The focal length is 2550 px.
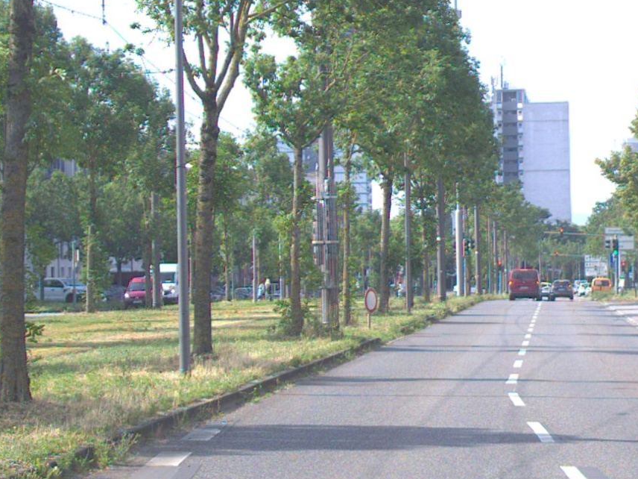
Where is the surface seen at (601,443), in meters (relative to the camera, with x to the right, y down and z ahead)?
(2.64, 1.90, 23.83)

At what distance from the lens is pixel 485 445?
2345 cm

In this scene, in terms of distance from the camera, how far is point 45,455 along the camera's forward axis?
1919 cm

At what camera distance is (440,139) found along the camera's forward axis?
2823 inches

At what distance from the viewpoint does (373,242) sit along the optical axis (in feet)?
202

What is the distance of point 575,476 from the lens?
19.9m

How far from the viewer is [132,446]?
68.5 feet

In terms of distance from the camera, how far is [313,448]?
23.0 meters

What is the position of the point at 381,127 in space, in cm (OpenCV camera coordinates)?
(126, -221, 5074)

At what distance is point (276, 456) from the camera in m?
21.9

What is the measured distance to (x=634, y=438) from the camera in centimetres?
2469
